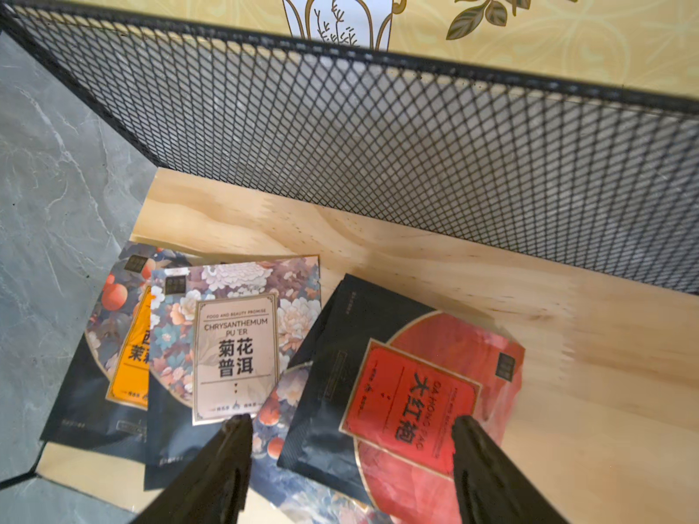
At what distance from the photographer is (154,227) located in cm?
15.4

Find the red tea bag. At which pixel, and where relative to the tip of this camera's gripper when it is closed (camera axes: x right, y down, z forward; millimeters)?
[416, 399], offset (29, 3, 29)

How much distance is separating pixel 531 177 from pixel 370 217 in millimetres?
72

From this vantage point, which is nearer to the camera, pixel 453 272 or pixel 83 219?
pixel 453 272

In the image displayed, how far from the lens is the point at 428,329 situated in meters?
0.131

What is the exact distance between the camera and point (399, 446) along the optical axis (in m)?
0.120

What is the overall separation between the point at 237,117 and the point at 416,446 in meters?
0.140

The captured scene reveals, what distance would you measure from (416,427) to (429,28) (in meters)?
0.385

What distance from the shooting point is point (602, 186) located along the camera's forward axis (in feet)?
0.310

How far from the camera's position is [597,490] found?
0.120m

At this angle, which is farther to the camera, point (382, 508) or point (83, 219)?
point (83, 219)

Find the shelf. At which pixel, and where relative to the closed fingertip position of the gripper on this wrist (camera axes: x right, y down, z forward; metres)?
[371, 244], offset (0.012, -0.059, 0.052)

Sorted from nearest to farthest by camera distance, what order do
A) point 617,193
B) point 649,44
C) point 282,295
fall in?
point 617,193, point 282,295, point 649,44

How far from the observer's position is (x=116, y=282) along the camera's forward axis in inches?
5.66

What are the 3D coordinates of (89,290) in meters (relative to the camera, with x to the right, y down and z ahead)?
(-0.293, 0.030, 0.327)

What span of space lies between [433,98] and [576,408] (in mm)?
134

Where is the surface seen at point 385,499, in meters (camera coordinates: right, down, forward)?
(0.014, 0.091, 0.120)

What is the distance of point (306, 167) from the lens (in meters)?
0.130

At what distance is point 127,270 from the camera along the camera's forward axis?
0.145 m
